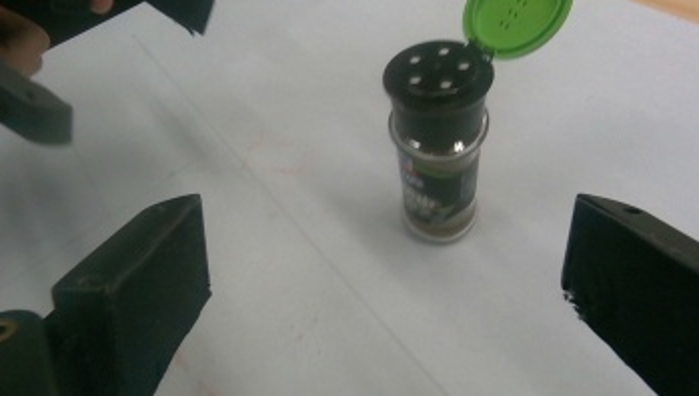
<question>Depth-wise, point 181,191 or point 291,3: which comes first?</question>
<answer>point 181,191</answer>
<question>point 237,305 further than 10 cm from cam
Write 1 for yes and 0 for no.</question>
<answer>1</answer>
<question>Give me the depth of the lid at 517,5. Give it in centimeters. A rough figure will do. It may not be in the frame, in which case answer 'skip'.</question>
<answer>~16 cm</answer>
